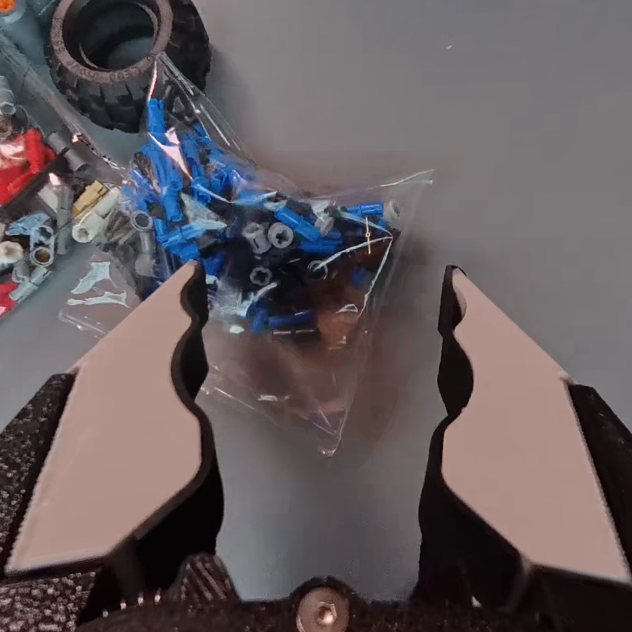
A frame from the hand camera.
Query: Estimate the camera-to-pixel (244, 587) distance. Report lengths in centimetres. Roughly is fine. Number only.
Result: 16
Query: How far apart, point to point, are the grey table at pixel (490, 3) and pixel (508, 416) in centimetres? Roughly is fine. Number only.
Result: 17
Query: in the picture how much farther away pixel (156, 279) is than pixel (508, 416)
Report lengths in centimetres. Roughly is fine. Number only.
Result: 8
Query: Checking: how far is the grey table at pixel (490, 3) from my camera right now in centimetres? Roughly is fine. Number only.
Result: 18
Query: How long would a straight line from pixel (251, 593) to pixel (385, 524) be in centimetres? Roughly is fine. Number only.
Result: 5
